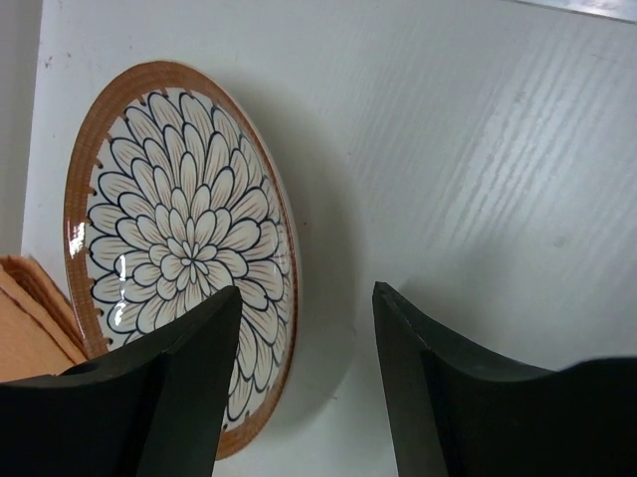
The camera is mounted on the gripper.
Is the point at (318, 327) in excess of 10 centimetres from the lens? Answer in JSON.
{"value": true}
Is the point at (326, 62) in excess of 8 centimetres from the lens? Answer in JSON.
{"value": true}
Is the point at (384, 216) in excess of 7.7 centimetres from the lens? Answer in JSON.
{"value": true}
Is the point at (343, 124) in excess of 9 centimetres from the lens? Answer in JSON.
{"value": true}
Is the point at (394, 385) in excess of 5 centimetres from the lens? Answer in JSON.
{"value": true}
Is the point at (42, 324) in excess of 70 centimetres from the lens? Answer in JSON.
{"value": false}
